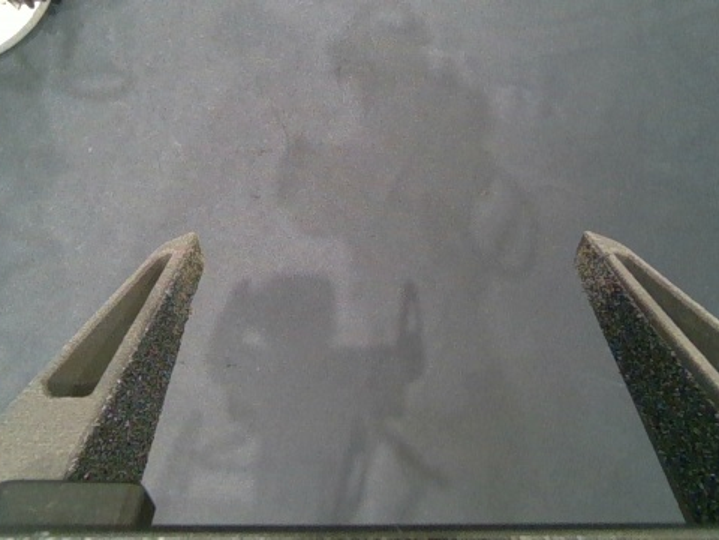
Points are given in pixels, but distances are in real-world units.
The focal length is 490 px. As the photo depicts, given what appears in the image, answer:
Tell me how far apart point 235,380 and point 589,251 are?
226 millimetres

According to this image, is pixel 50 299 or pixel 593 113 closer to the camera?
pixel 50 299

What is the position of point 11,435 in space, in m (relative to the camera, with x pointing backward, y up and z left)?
(-0.068, -0.024, 0.051)

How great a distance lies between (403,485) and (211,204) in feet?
0.686

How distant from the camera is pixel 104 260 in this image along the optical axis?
0.281 m

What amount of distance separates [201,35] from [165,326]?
252mm

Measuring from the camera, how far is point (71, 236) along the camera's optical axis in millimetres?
279

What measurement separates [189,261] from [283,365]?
191 millimetres

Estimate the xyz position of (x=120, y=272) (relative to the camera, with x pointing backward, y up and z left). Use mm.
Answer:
(-282, -1, 141)

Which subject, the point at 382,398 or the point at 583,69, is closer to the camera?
the point at 382,398

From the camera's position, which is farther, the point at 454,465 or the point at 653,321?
the point at 454,465

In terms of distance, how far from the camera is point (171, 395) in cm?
28.5

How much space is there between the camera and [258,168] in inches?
11.58

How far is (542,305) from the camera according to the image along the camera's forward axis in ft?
1.042

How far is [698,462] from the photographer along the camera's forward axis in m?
0.083

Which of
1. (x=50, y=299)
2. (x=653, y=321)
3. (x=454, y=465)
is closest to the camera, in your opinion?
(x=653, y=321)

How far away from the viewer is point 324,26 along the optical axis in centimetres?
30.2

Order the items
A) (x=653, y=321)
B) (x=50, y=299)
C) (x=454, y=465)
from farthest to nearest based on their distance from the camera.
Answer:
(x=454, y=465), (x=50, y=299), (x=653, y=321)

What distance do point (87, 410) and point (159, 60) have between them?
0.272 meters

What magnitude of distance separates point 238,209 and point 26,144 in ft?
0.421

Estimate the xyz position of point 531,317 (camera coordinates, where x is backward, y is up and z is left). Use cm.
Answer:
(-31.6, -3.0, -11.0)

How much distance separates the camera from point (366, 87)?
0.304 meters

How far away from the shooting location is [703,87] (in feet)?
1.105
